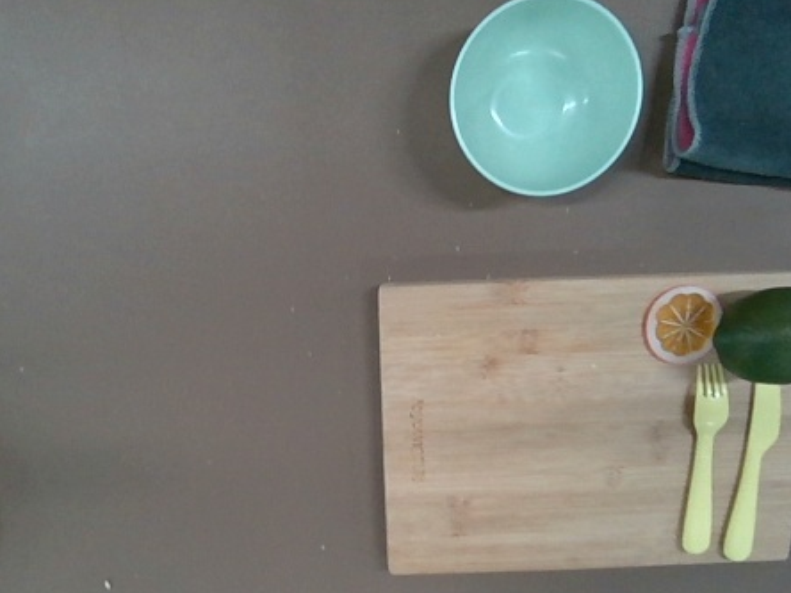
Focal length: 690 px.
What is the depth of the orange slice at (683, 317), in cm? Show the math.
Real span ≈ 5.7 cm
Edge pixels: (683, 285), (683, 362)
Span in pixels = 362 − 285 = 77 px
Depth = focal length × real span ÷ span in pixels = 690 × 5.7 ÷ 77 = 51.1 cm
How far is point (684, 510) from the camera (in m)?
0.547
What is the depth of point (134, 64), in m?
0.472
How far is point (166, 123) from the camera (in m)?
0.482
